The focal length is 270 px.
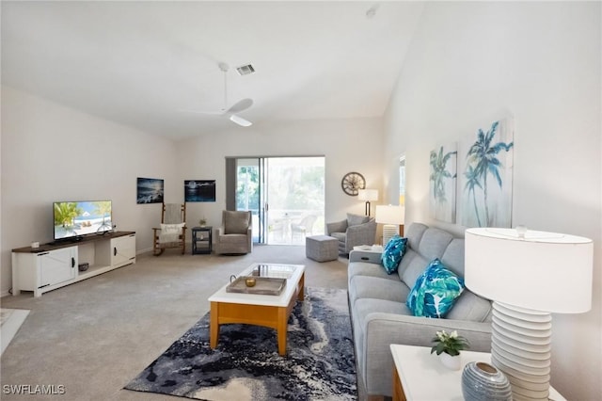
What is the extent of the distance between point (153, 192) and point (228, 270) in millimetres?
2874

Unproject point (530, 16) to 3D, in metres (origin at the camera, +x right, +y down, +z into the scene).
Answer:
(1.21, -0.97, 1.43)

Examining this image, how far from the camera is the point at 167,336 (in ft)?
7.93

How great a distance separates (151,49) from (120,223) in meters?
3.48

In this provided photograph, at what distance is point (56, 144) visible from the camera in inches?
154

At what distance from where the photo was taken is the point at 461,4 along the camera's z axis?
90.0 inches

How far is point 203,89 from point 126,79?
1011mm

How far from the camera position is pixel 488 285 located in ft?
3.23

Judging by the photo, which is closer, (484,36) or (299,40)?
(484,36)

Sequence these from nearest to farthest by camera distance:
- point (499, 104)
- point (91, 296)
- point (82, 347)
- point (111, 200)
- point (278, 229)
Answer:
point (499, 104)
point (82, 347)
point (91, 296)
point (111, 200)
point (278, 229)

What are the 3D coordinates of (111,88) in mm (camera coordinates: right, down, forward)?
(-2632, -1548, 3783)

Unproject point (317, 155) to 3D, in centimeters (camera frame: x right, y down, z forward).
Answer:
(40, -108, 656)

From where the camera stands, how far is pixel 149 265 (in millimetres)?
4719

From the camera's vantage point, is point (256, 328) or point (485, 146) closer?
point (485, 146)

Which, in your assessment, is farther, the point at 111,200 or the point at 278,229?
the point at 278,229

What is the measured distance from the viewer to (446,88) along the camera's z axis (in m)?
2.64

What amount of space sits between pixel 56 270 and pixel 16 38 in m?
2.64

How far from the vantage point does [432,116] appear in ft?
10.0

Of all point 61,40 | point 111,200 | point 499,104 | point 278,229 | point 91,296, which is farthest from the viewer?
point 278,229

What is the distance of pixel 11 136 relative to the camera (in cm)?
335

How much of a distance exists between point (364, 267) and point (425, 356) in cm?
174

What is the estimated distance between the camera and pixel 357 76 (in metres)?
4.72

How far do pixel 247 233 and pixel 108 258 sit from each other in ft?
7.85
